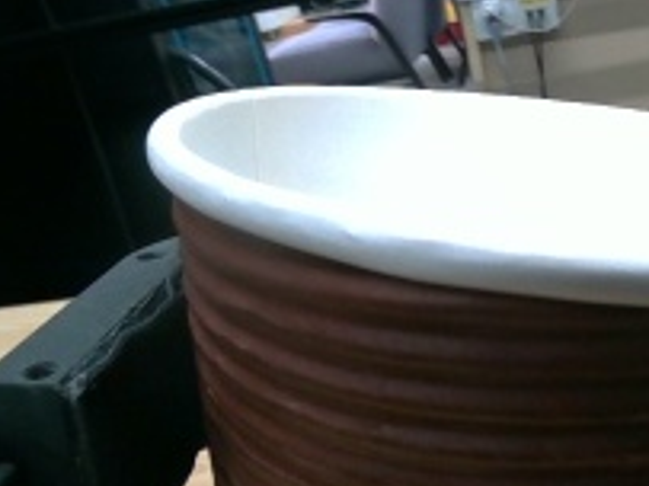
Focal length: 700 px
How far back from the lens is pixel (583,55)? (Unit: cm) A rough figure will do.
136 cm
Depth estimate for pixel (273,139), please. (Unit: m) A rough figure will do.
0.10 m
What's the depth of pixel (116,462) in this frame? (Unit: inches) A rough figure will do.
3 in
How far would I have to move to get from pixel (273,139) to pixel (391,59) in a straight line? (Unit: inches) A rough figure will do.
134 in
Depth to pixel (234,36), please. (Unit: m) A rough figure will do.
1.89 m
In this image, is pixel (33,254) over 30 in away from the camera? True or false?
true
